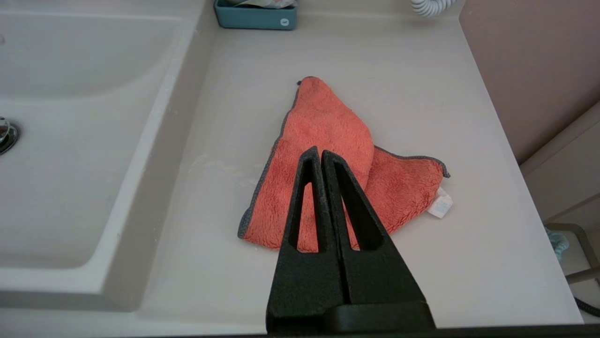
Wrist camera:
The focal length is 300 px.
1. The sink basin seen at (70, 155) — depth in centimetres?
39.4cm or so.
2. does the teal dish seen at (255, 14) exceed 18cm in distance from the camera
Return a boolean.
true
3. What's the range from the camera to the beige counter seen at (445, 263) in centimetres?
27.5cm or so.
4. Which is closer to the camera if you compare the spot at (120, 313) and the spot at (44, 213)?
The spot at (120, 313), it seems.
5. Is the orange-coral towel seen at (331, 128) in excess of 10cm from the lens? Return a boolean.
true
6. Does the camera see the spot at (72, 208) from a shorter distance than the spot at (566, 34)? Return a boolean.
true
